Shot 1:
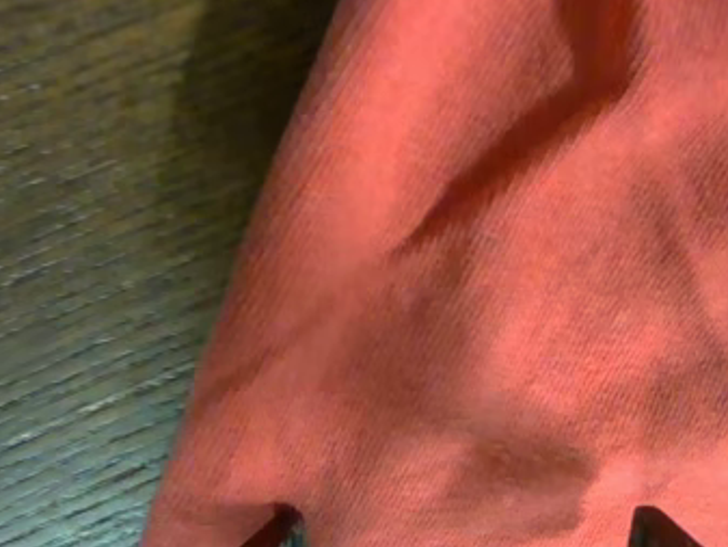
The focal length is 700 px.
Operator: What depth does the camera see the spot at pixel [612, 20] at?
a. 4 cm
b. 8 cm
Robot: b. 8 cm
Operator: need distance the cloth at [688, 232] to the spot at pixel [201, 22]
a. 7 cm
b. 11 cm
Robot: a. 7 cm
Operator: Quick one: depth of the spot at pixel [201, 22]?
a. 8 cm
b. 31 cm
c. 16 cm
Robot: a. 8 cm
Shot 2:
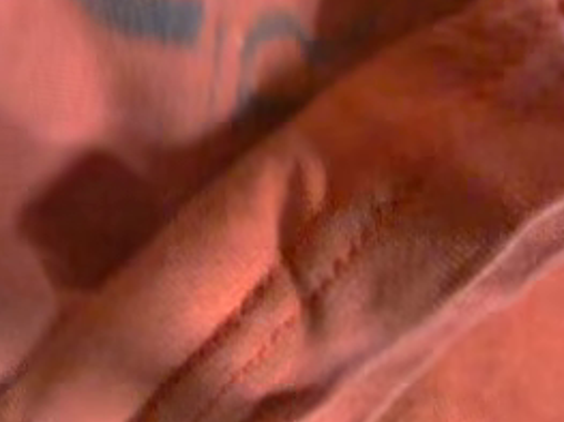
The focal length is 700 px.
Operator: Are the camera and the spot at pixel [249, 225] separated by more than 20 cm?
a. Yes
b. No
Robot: b. No
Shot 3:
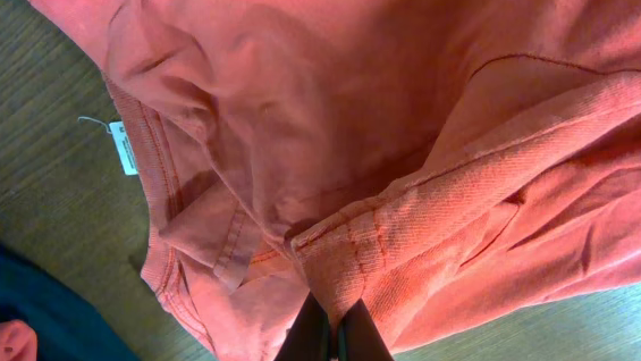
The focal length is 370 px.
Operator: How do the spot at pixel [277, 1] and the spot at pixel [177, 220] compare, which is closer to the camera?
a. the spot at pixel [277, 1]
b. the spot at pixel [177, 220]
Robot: a. the spot at pixel [277, 1]
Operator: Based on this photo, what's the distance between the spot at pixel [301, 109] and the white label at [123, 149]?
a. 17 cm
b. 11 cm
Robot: b. 11 cm
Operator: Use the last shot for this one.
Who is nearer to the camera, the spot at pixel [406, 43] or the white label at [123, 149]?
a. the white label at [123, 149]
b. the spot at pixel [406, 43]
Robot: b. the spot at pixel [406, 43]
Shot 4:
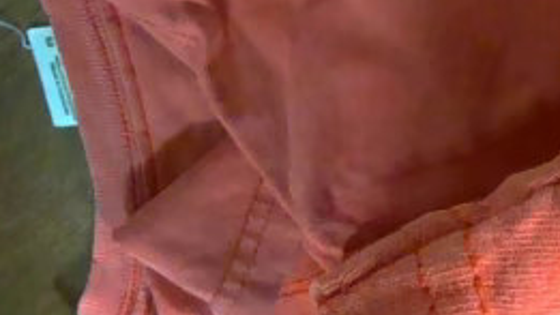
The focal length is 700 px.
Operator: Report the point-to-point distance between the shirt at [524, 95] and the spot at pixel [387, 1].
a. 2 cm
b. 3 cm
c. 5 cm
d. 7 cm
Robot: c. 5 cm
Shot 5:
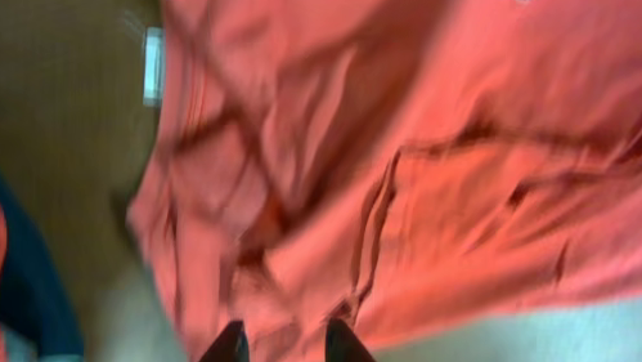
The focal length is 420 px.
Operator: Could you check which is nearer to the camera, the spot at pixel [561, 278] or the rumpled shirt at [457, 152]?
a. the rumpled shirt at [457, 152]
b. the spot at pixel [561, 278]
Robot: a. the rumpled shirt at [457, 152]
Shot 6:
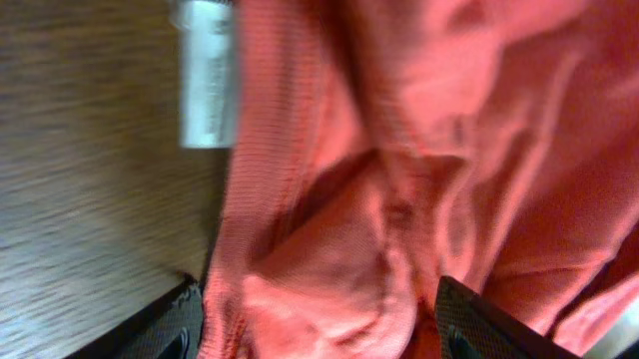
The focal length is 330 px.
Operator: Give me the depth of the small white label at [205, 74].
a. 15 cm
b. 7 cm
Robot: b. 7 cm
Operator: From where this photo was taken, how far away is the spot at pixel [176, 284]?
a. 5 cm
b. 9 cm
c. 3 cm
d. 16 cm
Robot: b. 9 cm
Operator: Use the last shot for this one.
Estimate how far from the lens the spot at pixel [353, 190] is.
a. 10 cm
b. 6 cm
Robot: a. 10 cm
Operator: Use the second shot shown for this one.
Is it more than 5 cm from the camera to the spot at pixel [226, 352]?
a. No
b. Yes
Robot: b. Yes
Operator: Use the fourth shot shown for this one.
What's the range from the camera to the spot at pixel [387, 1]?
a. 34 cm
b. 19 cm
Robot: b. 19 cm
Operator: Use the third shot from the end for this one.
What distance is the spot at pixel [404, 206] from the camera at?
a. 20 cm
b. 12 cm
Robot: a. 20 cm
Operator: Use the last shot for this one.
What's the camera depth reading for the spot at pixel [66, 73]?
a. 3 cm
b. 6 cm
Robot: b. 6 cm
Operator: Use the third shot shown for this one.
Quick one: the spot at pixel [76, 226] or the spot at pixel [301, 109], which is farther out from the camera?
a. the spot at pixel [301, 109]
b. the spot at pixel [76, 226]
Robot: b. the spot at pixel [76, 226]
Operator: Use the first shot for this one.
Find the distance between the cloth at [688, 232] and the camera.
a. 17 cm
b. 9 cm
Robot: b. 9 cm
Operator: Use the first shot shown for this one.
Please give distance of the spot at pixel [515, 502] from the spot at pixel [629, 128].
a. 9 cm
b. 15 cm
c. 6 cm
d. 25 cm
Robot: c. 6 cm
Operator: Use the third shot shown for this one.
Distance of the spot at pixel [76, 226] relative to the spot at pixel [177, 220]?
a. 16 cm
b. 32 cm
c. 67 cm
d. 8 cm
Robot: d. 8 cm
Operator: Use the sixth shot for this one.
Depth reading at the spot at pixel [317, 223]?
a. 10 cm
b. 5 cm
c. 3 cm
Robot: a. 10 cm
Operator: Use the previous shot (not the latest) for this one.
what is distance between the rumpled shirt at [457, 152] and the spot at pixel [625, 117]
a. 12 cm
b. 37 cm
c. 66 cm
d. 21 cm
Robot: a. 12 cm
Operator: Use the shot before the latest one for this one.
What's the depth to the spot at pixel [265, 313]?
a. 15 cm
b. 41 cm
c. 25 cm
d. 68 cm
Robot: c. 25 cm
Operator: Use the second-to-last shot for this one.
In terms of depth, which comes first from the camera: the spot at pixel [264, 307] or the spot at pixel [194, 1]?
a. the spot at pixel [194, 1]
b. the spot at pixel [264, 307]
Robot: a. the spot at pixel [194, 1]
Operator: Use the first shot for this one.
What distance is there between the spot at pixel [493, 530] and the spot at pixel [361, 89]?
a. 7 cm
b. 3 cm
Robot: a. 7 cm
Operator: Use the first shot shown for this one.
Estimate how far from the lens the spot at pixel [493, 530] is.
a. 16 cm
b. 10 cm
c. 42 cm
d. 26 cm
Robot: b. 10 cm
